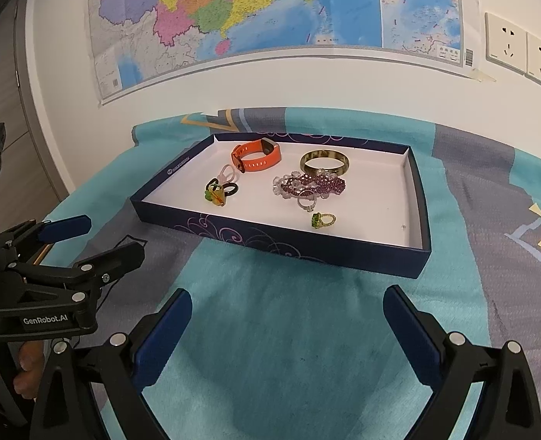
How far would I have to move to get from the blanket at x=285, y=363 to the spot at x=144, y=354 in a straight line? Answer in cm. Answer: Approximately 8.9 cm.
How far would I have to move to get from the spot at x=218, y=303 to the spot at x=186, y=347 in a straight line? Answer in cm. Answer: Approximately 4.1 cm.
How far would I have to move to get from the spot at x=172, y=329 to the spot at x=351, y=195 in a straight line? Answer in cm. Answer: Approximately 20.7 cm.
